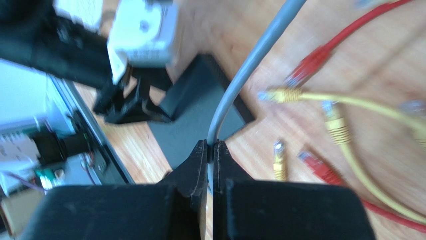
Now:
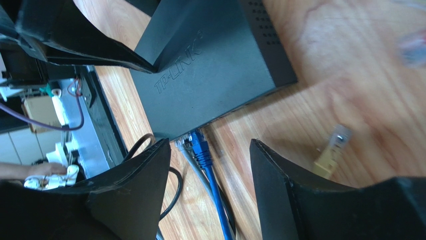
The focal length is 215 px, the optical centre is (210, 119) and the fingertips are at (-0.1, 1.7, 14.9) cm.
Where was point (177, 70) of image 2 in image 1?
[187, 121]
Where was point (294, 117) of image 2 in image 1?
[252, 142]
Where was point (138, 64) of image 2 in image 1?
[162, 114]
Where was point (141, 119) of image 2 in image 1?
[158, 166]
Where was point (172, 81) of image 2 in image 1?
[184, 128]
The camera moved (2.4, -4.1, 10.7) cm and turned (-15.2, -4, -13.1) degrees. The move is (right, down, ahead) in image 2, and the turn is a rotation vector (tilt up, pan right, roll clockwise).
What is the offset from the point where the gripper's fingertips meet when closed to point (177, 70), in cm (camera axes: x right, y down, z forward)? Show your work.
Same point in image 1: (187, 121)
Lens distortion: small
Corrected for the turn = (187, 121) rotated by (15.2, 4, 13.1) degrees = (208, 60)
Disparity in x = 208 - 177 = 31 px
Pixels from centre = 208 - 210 = -2 px
Depth = (focal length * move right - pixels from centre * move ahead) / disparity = (215 * 2.4 - (-2) * 10.7) / 31 = (516 - (-21.4)) / 31 = 537.4 / 31 = 17.3 cm
Right of the camera = (x - centre x) * depth / focal length = (177 - 210) * 17.3 / 215 = -2.7 cm
Down from the camera = (y - centre y) * depth / focal length = (70 - 119) * 17.3 / 215 = -3.9 cm
From the fingertips = (right, down, depth) - fingertips = (-2.7, -3.9, 17.3) - (-0.1, 1.7, 14.9) = (-2.6, -5.6, 2.4) cm
Between the fingers? no
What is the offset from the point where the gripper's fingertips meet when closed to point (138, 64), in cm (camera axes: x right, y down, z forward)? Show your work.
Same point in image 1: (162, 114)
Lens distortion: small
Corrected for the turn = (162, 114) rotated by (15.2, 4, 13.1) degrees = (185, 46)
Disparity in x = 185 - 138 = 47 px
Pixels from centre = 185 - 210 = -25 px
Depth = (focal length * move right - pixels from centre * move ahead) / disparity = (215 * 2.4 - (-25) * 10.7) / 47 = (516 - (-267.5)) / 47 = 783.5 / 47 = 16.7 cm
Right of the camera = (x - centre x) * depth / focal length = (138 - 210) * 16.7 / 215 = -5.6 cm
Down from the camera = (y - centre y) * depth / focal length = (64 - 119) * 16.7 / 215 = -4.3 cm
From the fingertips = (right, down, depth) - fingertips = (-5.6, -4.3, 16.7) - (-0.1, 1.7, 14.9) = (-5.5, -6.0, 1.8) cm
Between the fingers? no
